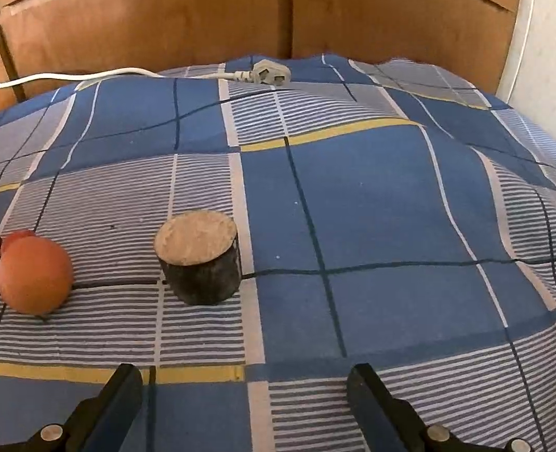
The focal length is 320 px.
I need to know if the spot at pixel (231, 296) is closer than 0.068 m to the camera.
no
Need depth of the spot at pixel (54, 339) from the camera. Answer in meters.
0.111 m
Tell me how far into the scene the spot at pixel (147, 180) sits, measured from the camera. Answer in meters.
0.191 m
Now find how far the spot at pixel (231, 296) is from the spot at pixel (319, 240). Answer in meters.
0.054 m
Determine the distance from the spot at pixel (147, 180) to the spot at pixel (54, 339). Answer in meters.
0.114 m
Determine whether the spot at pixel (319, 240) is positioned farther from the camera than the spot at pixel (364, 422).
yes
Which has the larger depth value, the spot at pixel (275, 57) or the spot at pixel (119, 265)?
the spot at pixel (275, 57)
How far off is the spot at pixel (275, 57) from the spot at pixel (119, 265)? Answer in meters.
0.358 m
